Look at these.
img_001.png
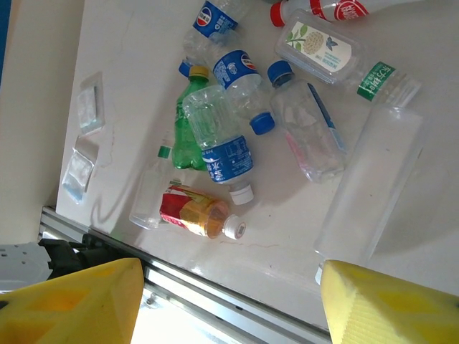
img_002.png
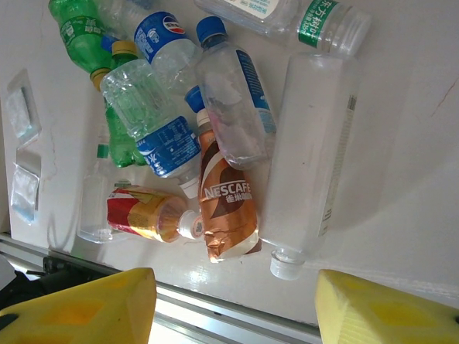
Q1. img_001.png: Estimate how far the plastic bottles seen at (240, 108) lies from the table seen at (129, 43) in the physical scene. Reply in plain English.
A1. I get 35.8 cm.

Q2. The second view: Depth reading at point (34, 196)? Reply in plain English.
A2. 60.3 cm, roughly.

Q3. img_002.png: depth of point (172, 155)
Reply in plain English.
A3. It's roughly 32.8 cm from the lens.

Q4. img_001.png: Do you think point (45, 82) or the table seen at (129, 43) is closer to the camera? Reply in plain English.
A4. The table seen at (129, 43) is closer.

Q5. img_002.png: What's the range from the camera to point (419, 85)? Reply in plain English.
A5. 25.3 cm.

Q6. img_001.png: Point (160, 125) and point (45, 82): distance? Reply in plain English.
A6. Best guess: 40.5 cm.

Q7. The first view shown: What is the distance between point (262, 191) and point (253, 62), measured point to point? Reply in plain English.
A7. 19.5 cm

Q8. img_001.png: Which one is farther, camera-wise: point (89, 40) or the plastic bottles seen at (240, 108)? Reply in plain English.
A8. Point (89, 40) is the farther one.

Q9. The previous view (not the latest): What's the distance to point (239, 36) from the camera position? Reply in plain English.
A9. Estimated at 41.4 cm.

